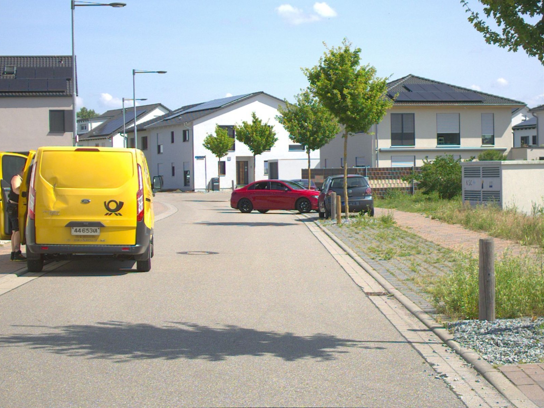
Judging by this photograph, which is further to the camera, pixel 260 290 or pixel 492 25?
pixel 260 290

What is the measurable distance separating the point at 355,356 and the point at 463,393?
187cm

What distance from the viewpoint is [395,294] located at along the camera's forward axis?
15833mm

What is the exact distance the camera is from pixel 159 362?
9.83 metres

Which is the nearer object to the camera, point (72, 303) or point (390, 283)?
point (72, 303)

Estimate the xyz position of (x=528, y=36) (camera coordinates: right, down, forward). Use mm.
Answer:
(2267, -1467, 10286)

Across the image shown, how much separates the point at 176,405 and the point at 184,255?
14794mm

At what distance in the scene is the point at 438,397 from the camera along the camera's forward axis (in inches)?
331

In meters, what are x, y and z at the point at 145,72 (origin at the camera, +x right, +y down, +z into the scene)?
(-5.93, -6.12, 54.53)

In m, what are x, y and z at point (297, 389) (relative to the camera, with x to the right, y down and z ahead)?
(0.19, 1.37, 8.67)

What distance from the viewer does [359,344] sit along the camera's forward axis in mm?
11002

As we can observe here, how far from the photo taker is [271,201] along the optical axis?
4893 centimetres

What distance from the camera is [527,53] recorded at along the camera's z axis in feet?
34.5

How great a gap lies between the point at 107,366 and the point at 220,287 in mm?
7071

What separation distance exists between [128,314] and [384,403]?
571cm

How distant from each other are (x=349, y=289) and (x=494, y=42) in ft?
21.4

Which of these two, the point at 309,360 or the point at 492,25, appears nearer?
the point at 309,360

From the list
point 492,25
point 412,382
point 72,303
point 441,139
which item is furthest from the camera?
point 441,139

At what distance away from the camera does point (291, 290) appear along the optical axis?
53.2 ft

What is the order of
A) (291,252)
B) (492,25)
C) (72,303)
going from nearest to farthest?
(492,25)
(72,303)
(291,252)

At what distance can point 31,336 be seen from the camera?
448 inches

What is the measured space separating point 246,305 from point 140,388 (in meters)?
5.54

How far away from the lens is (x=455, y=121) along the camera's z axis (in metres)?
76.1
